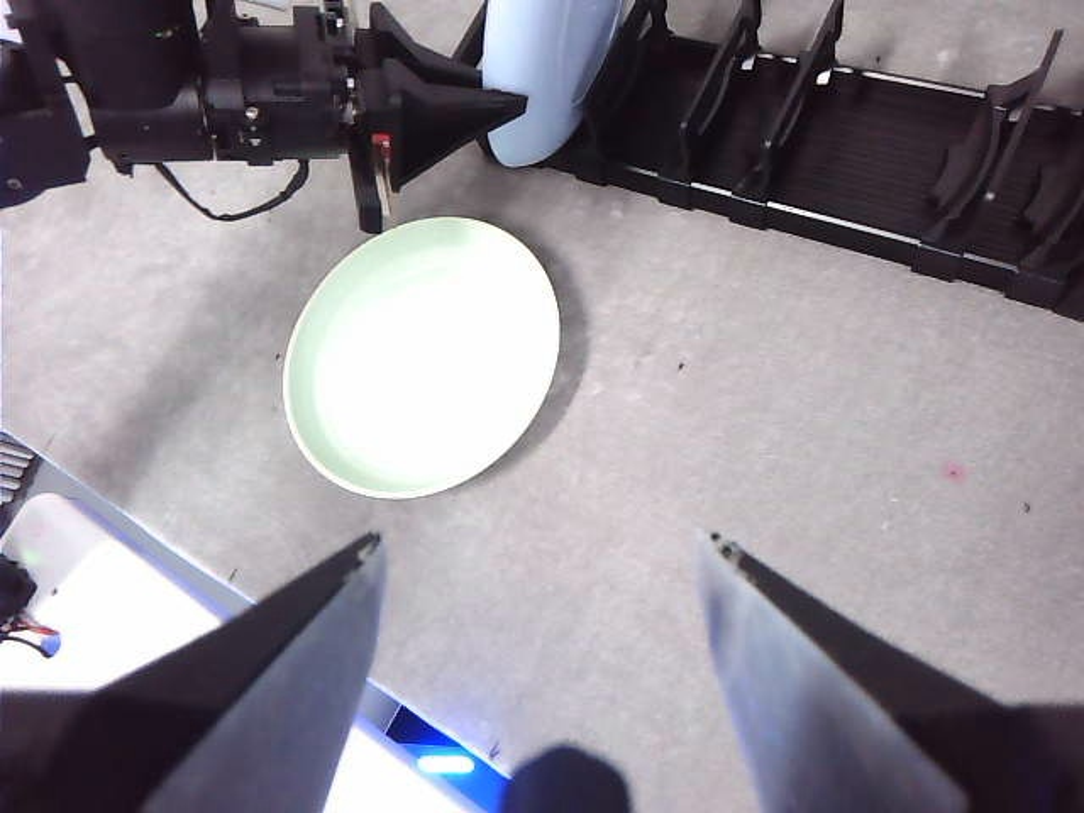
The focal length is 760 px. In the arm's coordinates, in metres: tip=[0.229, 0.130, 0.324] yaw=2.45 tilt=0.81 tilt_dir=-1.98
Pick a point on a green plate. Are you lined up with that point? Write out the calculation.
Green plate: pixel (427, 339)
Where the gripper would land if lowered straight down: (714, 671)
Gap right in the image: about -0.180 m
Gap up in the image: about 0.219 m
Image right, in the arm's axes = (cos(yaw), sin(yaw)) = (cos(2.45), sin(2.45)) = (-0.770, 0.638)
Image up, in the arm's axes = (-sin(yaw), cos(yaw)) = (-0.638, -0.770)
Move = gap right * image right + gap up * image up = -0.180 * (-0.770, 0.638) + 0.219 * (-0.638, -0.770) = (-0.001, -0.283) m
Goal = tip + move = (0.229, 0.130) + (-0.001, -0.283) = (0.228, -0.153) m
Distance to move = sqrt((-0.001)^2 + (-0.283)^2) = 0.283 m
Lined up (within 0.02 m)? 0.283 >= 0.02, so no
